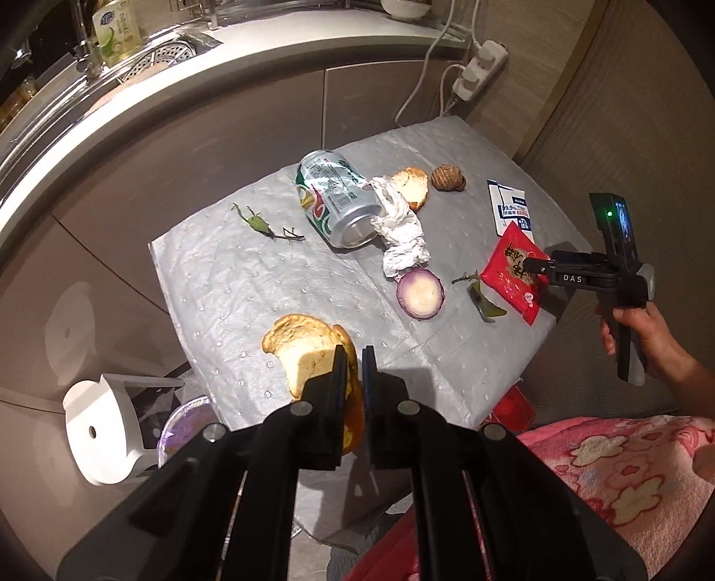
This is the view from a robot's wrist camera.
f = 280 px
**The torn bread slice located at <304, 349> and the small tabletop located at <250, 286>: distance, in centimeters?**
16.8cm.

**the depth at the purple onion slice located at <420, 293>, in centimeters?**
26.6cm.

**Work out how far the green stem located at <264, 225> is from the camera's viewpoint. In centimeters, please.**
28.9cm.

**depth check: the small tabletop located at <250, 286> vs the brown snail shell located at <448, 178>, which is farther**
The brown snail shell.

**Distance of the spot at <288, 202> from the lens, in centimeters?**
31.8cm.

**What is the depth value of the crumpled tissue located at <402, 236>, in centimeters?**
27.0cm.

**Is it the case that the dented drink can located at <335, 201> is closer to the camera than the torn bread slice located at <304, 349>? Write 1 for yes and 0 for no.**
0

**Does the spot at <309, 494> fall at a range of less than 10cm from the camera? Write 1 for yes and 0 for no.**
0

